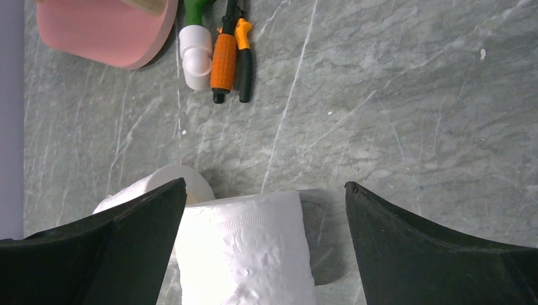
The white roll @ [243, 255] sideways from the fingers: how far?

1.6 centimetres left

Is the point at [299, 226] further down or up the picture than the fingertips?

down

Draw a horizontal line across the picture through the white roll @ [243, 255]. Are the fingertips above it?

yes

